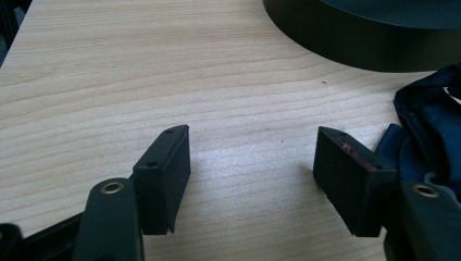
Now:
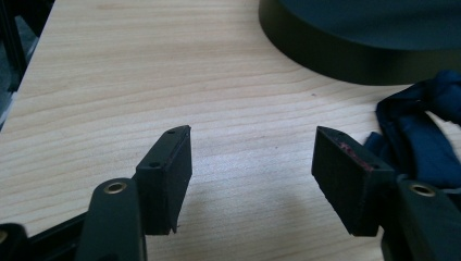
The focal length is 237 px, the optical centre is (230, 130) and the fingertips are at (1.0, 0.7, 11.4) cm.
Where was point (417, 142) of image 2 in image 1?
[447, 135]
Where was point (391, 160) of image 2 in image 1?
[415, 155]
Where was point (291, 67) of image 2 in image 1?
[299, 52]
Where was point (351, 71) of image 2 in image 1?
[367, 56]
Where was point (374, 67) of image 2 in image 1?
[393, 51]
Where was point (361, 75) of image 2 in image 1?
[377, 61]
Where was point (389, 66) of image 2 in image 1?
[409, 50]
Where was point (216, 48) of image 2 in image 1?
[216, 31]
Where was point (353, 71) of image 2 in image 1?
[369, 55]
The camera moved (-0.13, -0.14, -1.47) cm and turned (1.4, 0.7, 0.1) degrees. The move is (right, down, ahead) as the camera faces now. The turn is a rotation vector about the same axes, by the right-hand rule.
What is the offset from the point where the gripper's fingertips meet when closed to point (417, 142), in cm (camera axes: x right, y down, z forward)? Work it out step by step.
Match in image 1: (447, 135)
Lens distortion: small
Without the rotation = (447, 135) rotated by (-1.4, -0.7, -0.1) degrees = (442, 140)
Disparity in x = 442 - 417 = 25 px
Pixels from centre = 442 - 230 = 212 px
Depth = (focal length * move right - pixels from centre * move ahead) / disparity = (237 * (-0.13) - 212 * (-1.47)) / 25 = (-30.81 - (-311.64)) / 25 = 280.83 / 25 = 11.2 cm
Right of the camera = (x - centre x) * depth / focal length = (417 - 230) * 11.2 / 237 = 8.8 cm
Down from the camera = (y - centre y) * depth / focal length = (142 - 130) * 11.2 / 237 = 0.6 cm
Offset = (right, down, depth) - fingertips = (8.8, 0.6, 11.2) - (1.0, 0.7, 11.4) = (7.8, -0.1, -0.2) cm
Between the fingers? no
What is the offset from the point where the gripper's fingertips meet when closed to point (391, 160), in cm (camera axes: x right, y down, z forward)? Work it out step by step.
Match in image 1: (415, 155)
Lens distortion: small
Without the rotation = (415, 155) rotated by (-1.4, -0.7, -0.1) degrees = (411, 160)
Disparity in x = 411 - 391 = 20 px
Pixels from centre = 411 - 230 = 181 px
Depth = (focal length * move right - pixels from centre * move ahead) / disparity = (237 * (-0.13) - 181 * (-1.47)) / 20 = (-30.81 - (-266.07)) / 20 = 235.26 / 20 = 11.8 cm
Right of the camera = (x - centre x) * depth / focal length = (391 - 230) * 11.8 / 237 = 8.0 cm
Down from the camera = (y - centre y) * depth / focal length = (160 - 130) * 11.8 / 237 = 1.5 cm
Offset = (right, down, depth) - fingertips = (8.0, 1.5, 11.8) - (1.0, 0.7, 11.4) = (7.0, 0.8, 0.4) cm
Between the fingers? no
